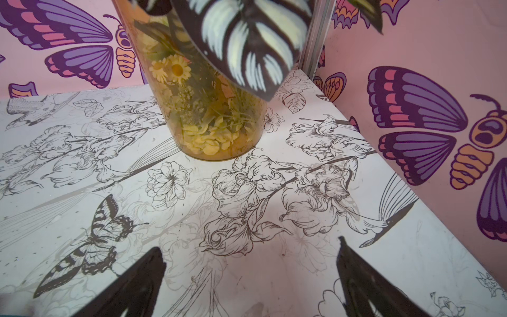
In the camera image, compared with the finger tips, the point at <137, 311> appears lower.
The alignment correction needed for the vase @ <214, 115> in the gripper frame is 4 cm left and 4 cm up.
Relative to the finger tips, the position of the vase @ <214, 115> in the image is higher.
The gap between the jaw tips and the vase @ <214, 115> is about 15 cm.
